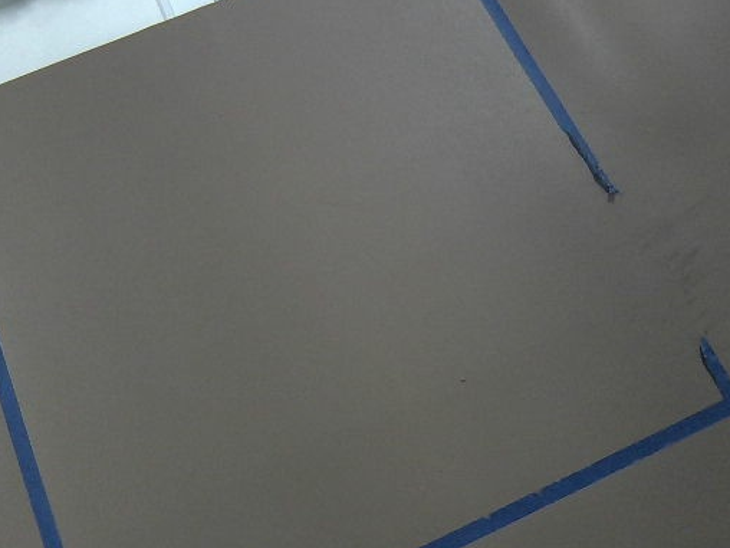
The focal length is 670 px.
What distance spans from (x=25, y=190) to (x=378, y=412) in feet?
0.91

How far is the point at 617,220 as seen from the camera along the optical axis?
0.45 meters

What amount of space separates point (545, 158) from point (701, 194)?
0.10 metres

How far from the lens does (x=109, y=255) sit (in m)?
0.43

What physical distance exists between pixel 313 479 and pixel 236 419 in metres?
0.06

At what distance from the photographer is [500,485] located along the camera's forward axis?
39.4 cm

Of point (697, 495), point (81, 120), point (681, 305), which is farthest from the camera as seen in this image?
point (81, 120)

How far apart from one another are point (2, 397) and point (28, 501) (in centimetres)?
6.5

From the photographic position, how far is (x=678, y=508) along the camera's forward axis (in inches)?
15.45

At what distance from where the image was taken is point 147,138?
45.6 cm

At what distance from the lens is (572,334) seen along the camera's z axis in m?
0.42

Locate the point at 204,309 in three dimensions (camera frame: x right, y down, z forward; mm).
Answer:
(-102, 23, 422)

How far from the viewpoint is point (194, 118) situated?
0.46 meters

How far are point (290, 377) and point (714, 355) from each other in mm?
262

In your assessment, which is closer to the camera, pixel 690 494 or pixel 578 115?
pixel 690 494

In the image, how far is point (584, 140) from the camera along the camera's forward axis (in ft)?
1.52

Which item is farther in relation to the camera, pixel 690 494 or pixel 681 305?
pixel 681 305

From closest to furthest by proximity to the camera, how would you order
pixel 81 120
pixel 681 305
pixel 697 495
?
pixel 697 495 < pixel 681 305 < pixel 81 120

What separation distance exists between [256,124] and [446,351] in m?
0.20

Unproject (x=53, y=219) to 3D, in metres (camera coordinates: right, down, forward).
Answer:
(-0.207, -0.036, 0.438)

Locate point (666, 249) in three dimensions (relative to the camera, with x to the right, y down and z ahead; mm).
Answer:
(194, -16, 440)

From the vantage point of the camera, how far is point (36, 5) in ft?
1.85

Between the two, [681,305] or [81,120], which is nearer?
[681,305]
